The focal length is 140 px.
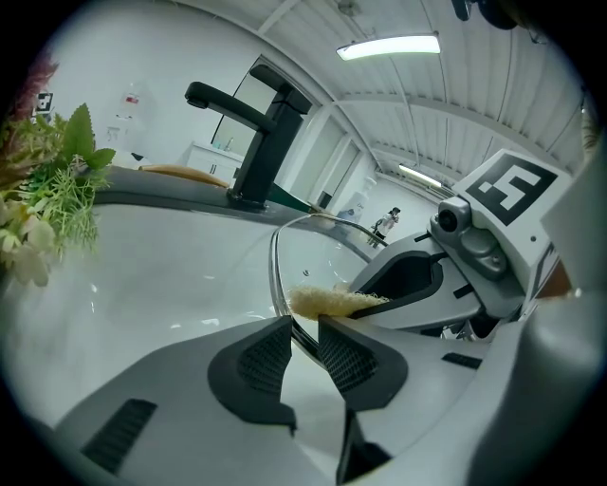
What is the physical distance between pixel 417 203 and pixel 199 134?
5525 mm

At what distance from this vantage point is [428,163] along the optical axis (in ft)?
7.870

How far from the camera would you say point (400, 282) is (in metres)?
0.116

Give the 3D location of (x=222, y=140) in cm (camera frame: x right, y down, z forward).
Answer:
(-131.4, -169.3, 183.7)

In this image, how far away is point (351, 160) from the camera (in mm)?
3767

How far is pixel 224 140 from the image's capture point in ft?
6.061

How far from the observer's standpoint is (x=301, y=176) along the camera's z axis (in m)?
3.163

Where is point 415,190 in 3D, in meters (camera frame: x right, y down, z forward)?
(3.388, -1.660, 3.520)

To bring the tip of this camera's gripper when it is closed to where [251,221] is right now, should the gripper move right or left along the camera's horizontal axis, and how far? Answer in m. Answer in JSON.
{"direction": "left", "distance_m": 0.070}

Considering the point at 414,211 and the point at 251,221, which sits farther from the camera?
the point at 414,211

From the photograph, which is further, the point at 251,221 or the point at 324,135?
the point at 324,135

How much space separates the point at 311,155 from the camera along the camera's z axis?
2.973 metres

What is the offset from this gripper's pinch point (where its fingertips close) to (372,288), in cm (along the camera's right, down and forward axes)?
(5.4, -1.5, 0.9)

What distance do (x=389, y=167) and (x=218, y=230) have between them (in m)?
5.554

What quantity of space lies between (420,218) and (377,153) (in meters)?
2.351

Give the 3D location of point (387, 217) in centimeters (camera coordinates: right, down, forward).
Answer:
(221.7, -72.5, 344.1)

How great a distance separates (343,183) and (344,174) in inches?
11.69

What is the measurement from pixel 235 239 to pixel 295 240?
0.252 feet

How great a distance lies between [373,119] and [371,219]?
3098 millimetres

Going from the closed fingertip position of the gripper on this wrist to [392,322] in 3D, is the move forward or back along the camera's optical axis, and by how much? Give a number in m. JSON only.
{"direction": "back", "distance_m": 0.028}

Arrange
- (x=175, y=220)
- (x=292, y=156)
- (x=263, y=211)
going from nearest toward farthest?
(x=175, y=220) → (x=263, y=211) → (x=292, y=156)

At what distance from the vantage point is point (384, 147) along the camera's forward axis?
3.079m

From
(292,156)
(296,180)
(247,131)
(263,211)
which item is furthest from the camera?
(296,180)

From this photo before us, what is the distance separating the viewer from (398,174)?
3992mm

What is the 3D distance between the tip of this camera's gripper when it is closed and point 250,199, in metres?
0.179

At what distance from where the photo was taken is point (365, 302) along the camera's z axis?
10.1cm

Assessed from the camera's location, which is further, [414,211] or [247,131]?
[414,211]
